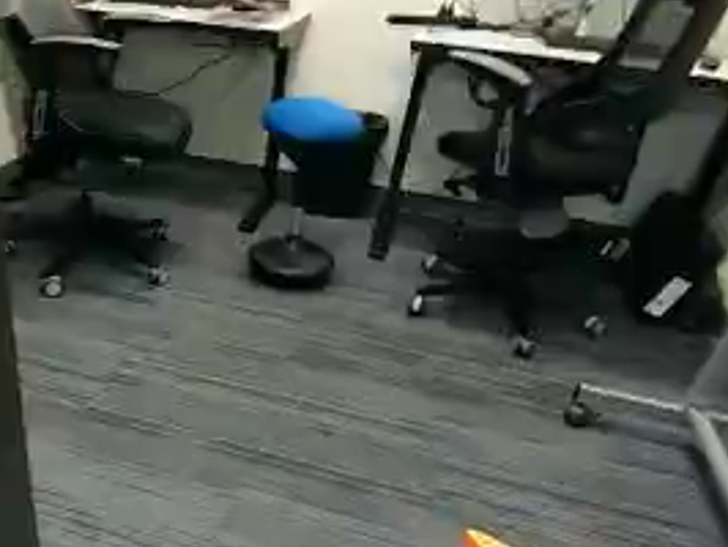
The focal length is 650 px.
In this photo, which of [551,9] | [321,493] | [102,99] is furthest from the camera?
[551,9]

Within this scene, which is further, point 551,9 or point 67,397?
point 551,9

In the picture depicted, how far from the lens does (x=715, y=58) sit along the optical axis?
2.688 meters

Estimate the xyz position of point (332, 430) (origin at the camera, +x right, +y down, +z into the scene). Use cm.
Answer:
(-7.8, 40.4, 168.9)

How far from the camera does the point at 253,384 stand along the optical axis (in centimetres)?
180.4

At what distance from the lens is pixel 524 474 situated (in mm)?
1701

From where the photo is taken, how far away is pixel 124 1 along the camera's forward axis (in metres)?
2.635

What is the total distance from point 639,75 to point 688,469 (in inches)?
40.29

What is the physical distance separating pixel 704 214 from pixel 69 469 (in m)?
2.576

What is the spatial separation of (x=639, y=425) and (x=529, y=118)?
89.5cm

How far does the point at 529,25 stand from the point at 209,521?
90.31 inches

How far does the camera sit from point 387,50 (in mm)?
3032

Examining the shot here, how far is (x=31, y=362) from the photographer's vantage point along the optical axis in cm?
168.0

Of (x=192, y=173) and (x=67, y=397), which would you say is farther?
(x=192, y=173)

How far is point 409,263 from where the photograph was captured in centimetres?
274.9

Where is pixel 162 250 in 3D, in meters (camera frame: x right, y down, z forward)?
(-0.763, -0.101, 2.459)

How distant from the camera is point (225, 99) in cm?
315.7

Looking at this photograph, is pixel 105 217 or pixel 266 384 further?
pixel 105 217

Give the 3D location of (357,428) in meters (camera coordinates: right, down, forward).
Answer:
(-0.016, 0.402, 1.722)

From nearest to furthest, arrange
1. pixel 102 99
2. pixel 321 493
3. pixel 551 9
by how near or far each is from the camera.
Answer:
pixel 321 493 < pixel 102 99 < pixel 551 9

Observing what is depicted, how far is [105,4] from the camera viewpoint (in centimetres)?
252.7

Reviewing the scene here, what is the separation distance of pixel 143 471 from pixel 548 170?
1426 mm

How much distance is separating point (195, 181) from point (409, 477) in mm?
2062
